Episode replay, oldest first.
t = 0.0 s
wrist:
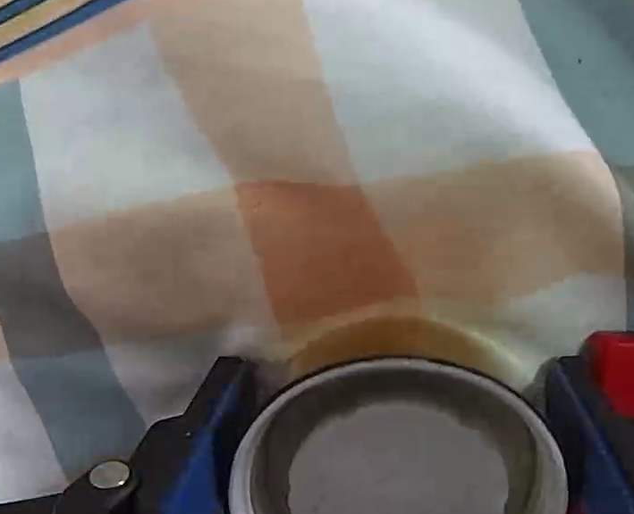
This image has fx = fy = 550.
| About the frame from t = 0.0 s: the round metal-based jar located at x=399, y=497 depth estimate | 3.5 in. |
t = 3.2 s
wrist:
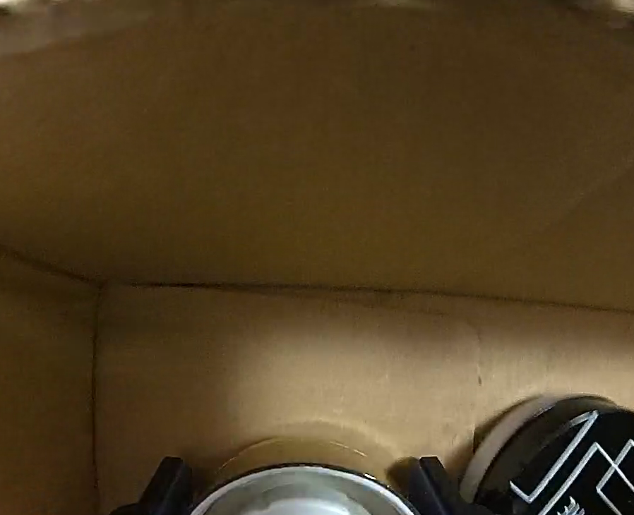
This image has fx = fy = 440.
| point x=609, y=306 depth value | 4.5 in. |
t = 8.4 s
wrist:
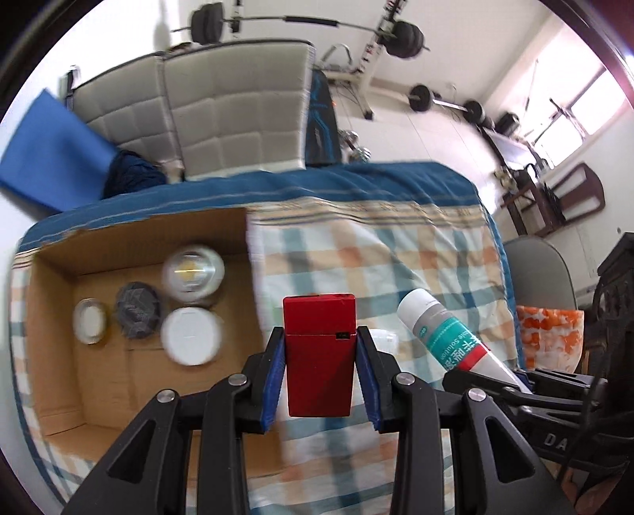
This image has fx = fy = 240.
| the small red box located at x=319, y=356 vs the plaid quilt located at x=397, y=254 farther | The plaid quilt. |
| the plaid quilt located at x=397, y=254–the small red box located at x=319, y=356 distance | 10.2 in. |
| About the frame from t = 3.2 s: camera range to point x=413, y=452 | 4.2 in. |
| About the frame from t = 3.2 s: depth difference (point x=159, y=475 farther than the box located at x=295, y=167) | 1.0 in. |
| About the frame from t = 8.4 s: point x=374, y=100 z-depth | 64.1 in. |
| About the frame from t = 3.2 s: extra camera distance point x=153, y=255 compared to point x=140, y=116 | 1.9 in. |
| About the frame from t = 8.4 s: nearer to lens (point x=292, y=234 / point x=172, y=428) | Point x=172, y=428. |
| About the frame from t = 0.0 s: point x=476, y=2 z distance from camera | 3.8 in. |
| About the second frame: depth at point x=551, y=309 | 4.7 in. |
